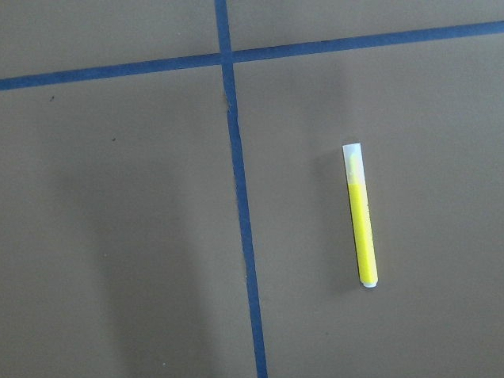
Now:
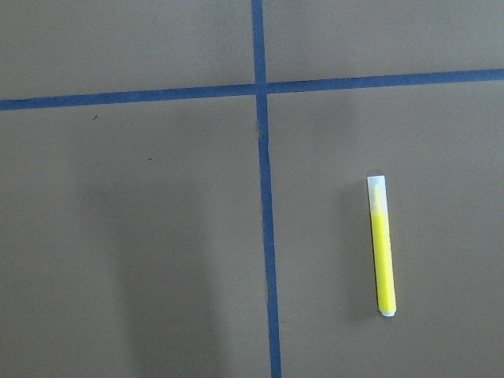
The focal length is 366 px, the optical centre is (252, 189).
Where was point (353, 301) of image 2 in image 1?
[334, 274]
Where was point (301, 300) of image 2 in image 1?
[281, 276]
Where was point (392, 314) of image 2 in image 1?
[374, 285]
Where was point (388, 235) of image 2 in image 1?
[367, 205]
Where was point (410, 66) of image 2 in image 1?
[382, 25]
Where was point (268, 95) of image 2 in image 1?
[234, 64]
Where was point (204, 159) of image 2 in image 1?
[171, 136]
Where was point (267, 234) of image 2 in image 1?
[242, 211]
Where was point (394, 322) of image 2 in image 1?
[376, 293]
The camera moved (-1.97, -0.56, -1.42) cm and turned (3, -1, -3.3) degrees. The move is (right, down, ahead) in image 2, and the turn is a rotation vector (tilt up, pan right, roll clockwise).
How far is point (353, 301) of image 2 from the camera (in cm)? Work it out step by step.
In image 1: (334, 274)
Lens distortion: small
With the camera's turn undone = (334, 274) rotated by (-3, 1, 3.3) degrees = (336, 300)
Disparity in x = 336 - 353 = -17 px
Pixels from centre = 336 - 252 = 84 px
Depth = (focal length · move right - pixels from centre · move ahead) / disparity = (366 · (-1.97) - 84 · (-1.42)) / (-17) = (-721.02 - (-119.28)) / (-17) = -601.74 / (-17) = 35.4 cm
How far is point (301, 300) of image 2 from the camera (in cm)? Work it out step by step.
In image 1: (281, 276)
Lens distortion: small
With the camera's turn undone = (281, 276) rotated by (-3, 1, 3.3) degrees = (282, 298)
Disparity in x = 282 - 301 = -19 px
Pixels from centre = 282 - 252 = 30 px
Depth = (focal length · move right - pixels from centre · move ahead) / disparity = (366 · (-1.97) - 30 · (-1.42)) / (-19) = (-721.02 - (-42.6)) / (-19) = -678.42 / (-19) = 35.7 cm
